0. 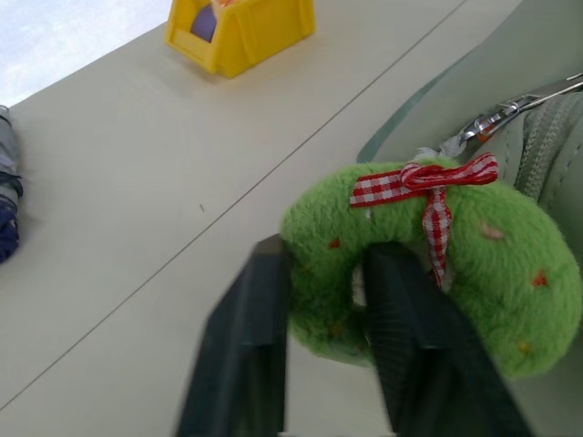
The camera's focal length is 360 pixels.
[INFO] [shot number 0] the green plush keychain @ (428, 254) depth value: 8.6 centimeters
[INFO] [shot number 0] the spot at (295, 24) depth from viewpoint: 43.5 centimeters
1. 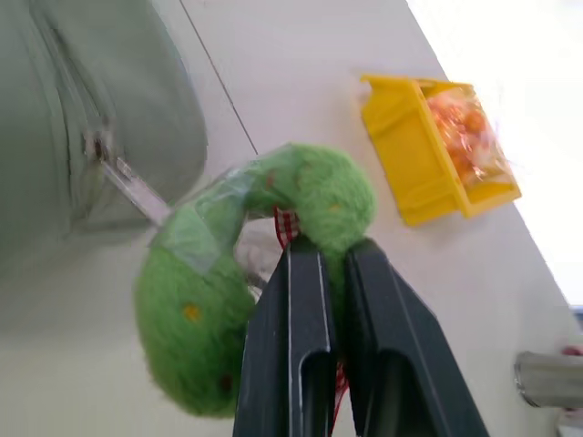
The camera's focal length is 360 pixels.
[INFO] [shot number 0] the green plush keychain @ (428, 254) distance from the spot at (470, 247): 0.9 centimeters
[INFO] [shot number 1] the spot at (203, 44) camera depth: 32.6 centimeters
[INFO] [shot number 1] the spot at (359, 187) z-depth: 9.0 centimeters
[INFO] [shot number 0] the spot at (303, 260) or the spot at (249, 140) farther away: the spot at (249, 140)
